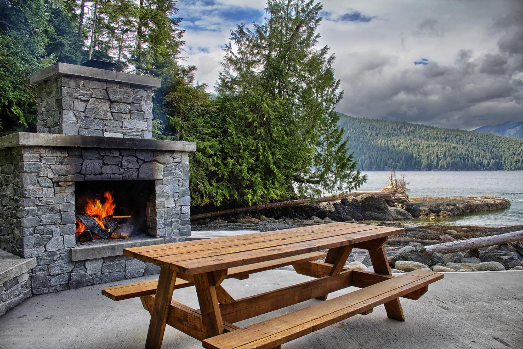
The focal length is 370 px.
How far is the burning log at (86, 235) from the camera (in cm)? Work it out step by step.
Edges: (77, 237), (93, 237)
True size ≈ 21.0 cm
Size in pixels = 93 - 77 = 16 px
Depth = focal length × true size / size in pixels = 370 × 21.0 / 16 = 485.6 cm
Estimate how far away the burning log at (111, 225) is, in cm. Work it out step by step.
Edges: (103, 217), (115, 230)
True size ≈ 23.5 cm
Size in pixels = √((115 - 103)² + (230 - 217)²) = 18 px
Depth = focal length × true size / size in pixels = 370 × 23.5 / 18 = 483.1 cm
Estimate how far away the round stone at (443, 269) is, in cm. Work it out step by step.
Edges: (432, 269), (455, 270)
True size ≈ 33.4 cm
Size in pixels = √((455 - 432)² + (270 - 269)²) = 23 px
Depth = focal length × true size / size in pixels = 370 × 33.4 / 23 = 537.3 cm
